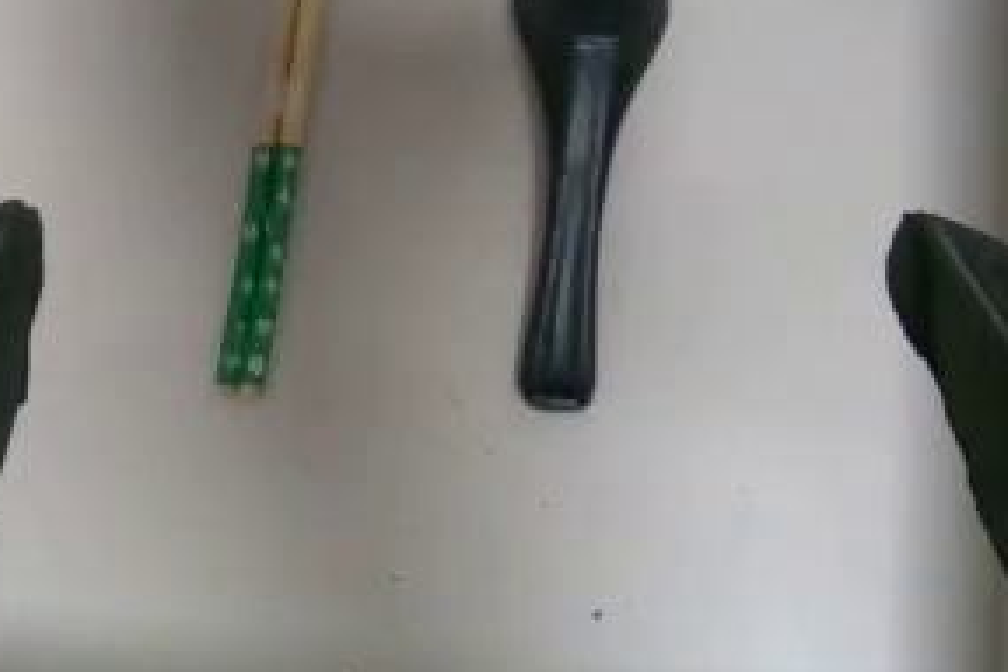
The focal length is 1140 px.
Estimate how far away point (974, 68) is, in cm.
32.7
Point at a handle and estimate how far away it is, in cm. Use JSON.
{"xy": [561, 313], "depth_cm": 32.0}
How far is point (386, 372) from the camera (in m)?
0.334
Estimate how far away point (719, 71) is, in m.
0.327
